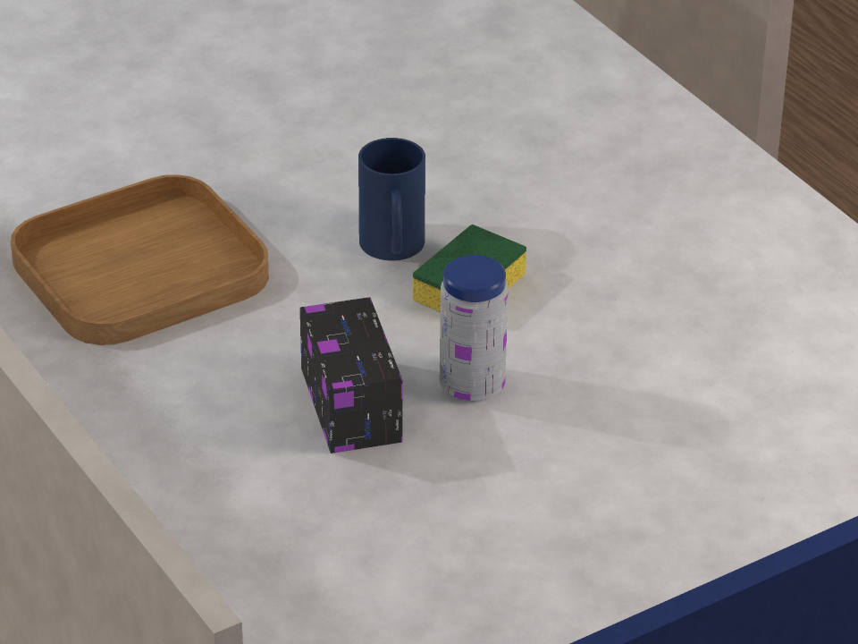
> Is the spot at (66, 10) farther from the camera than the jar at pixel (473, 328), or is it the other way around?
the spot at (66, 10)
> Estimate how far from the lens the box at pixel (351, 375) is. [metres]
approximately 2.60 m
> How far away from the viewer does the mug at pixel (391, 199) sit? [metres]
approximately 2.81 m
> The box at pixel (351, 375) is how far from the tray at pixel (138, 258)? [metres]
approximately 0.37 m
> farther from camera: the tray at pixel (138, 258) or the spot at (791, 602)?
the tray at pixel (138, 258)
